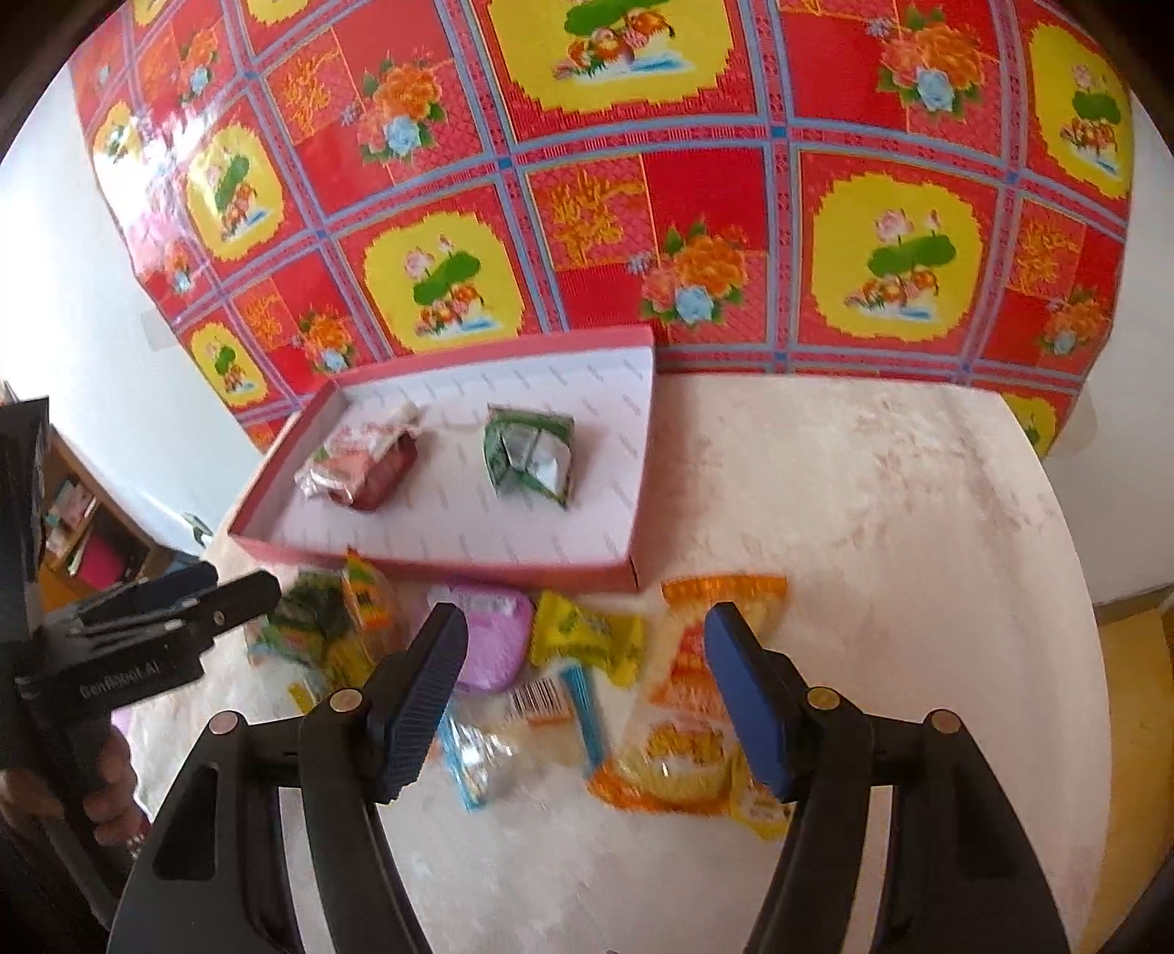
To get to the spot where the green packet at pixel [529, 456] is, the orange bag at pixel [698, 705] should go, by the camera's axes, 6.6 cm to the left, 8.9 cm up and 8.8 cm forward.
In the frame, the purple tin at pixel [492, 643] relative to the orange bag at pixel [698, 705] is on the left.
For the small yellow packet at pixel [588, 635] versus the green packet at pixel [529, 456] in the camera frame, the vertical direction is down.
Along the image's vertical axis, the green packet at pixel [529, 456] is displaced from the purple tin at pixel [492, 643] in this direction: up.
